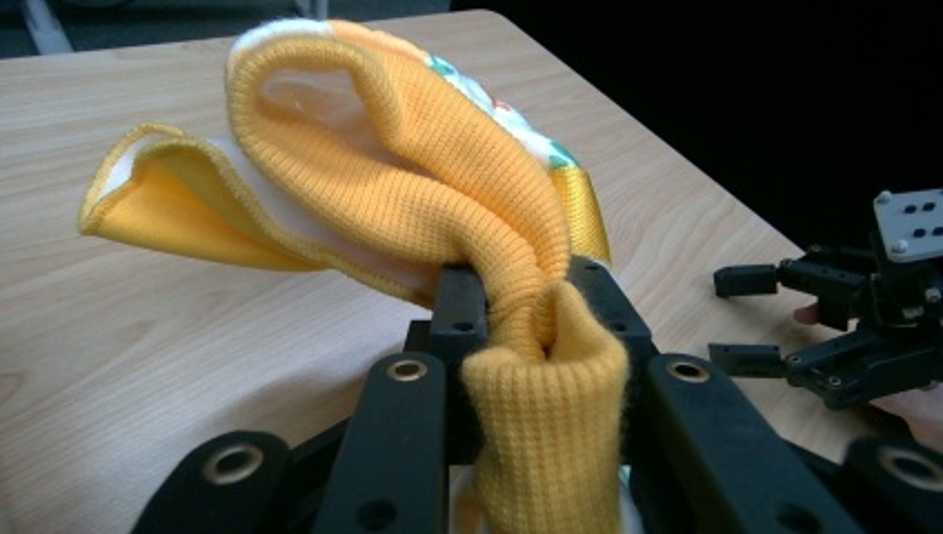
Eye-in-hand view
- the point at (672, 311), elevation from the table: 0 mm.
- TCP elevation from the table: 147 mm.
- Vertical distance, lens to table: 234 mm.
